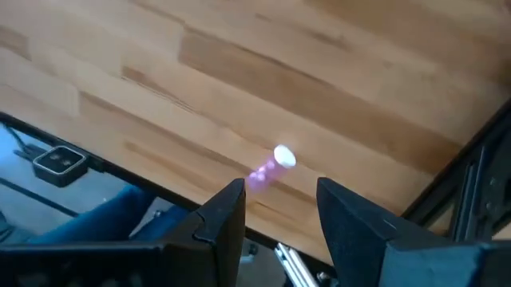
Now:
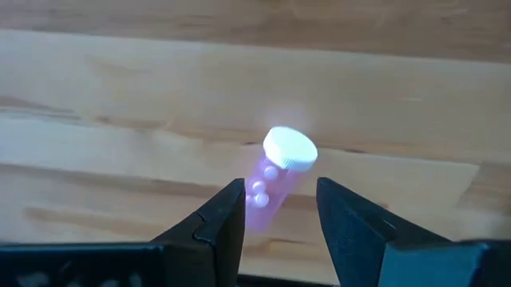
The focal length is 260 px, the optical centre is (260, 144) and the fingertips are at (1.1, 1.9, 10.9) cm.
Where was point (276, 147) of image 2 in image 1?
[278, 154]
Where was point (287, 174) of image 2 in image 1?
[279, 168]
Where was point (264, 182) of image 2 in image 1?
[266, 169]
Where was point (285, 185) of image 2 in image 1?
[276, 173]
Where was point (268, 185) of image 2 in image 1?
[267, 171]
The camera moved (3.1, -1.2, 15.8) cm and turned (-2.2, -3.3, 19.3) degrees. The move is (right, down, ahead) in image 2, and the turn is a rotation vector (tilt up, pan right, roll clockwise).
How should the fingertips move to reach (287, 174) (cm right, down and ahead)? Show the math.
In image 1: (279, 168)
Lens distortion: small
Corrected for the turn = (279, 168) rotated by (2.2, 3.3, -19.3) degrees = (299, 148)
Parallax in y = 148 − 174 = -26 px
Pixels from centre = 148 − 144 = 4 px
Depth = (focal length × move down − pixels from centre × move ahead) ÷ parallax = (260 × (-1.2) − 4 × 15.8) ÷ (-26) = (-312 − 63.2) ÷ (-26) = -375.2 ÷ (-26) = 14.4 cm
Right of the camera = (x − centre x) × depth ÷ focal length = (287 − 260) × 14.4 ÷ 260 = 1.5 cm
Down from the camera = (y − centre y) × depth ÷ focal length = (174 − 144) × 14.4 ÷ 260 = 1.7 cm
From the fingertips = (right, down, depth) − fingertips = (1.5, 1.7, 14.4) − (1.1, 1.9, 10.9) = (0.4, -0.2, 3.5) cm
Between the fingers? no
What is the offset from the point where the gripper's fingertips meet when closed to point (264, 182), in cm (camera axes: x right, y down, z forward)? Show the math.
In image 1: (266, 169)
Lens distortion: small
Corrected for the turn = (266, 169) rotated by (2.2, 3.3, -19.3) degrees = (287, 153)
Parallax in y = 153 − 182 = -29 px
Pixels from centre = 153 − 144 = 9 px
Depth = (focal length × move down − pixels from centre × move ahead) ÷ parallax = (260 × (-1.2) − 9 × 15.8) ÷ (-29) = (-312 − 142.2) ÷ (-29) = -454.2 ÷ (-29) = 15.7 cm
Right of the camera = (x − centre x) × depth ÷ focal length = (264 − 260) × 15.7 ÷ 260 = 0.2 cm
Down from the camera = (y − centre y) × depth ÷ focal length = (182 − 144) × 15.7 ÷ 260 = 2.3 cm
From the fingertips = (right, down, depth) − fingertips = (0.2, 2.3, 15.7) − (1.1, 1.9, 10.9) = (-0.9, 0.4, 4.8) cm
Between the fingers? no
